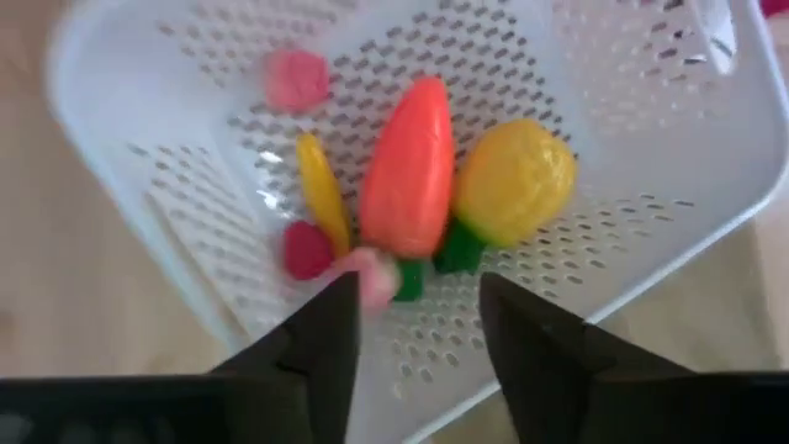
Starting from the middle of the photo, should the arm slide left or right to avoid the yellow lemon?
left
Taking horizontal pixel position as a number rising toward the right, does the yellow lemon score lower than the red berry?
no
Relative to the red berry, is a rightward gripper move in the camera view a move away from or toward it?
away from
